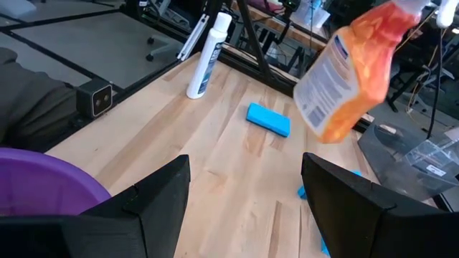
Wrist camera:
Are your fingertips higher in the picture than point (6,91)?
No.
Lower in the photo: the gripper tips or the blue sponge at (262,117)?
The gripper tips are lower in the photo.
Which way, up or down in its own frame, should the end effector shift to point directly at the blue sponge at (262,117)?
It's down in the gripper's frame.
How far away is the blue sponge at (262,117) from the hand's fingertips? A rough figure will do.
It measures 17 inches.
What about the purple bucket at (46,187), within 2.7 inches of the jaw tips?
No.
